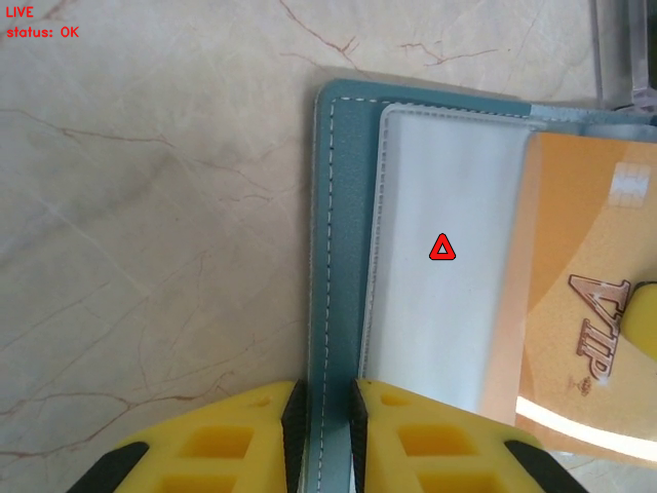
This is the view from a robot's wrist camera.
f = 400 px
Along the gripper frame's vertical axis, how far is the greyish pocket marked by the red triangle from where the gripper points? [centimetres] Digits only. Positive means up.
+3.0
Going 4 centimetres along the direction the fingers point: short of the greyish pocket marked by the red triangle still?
No.
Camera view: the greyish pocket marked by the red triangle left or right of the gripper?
right
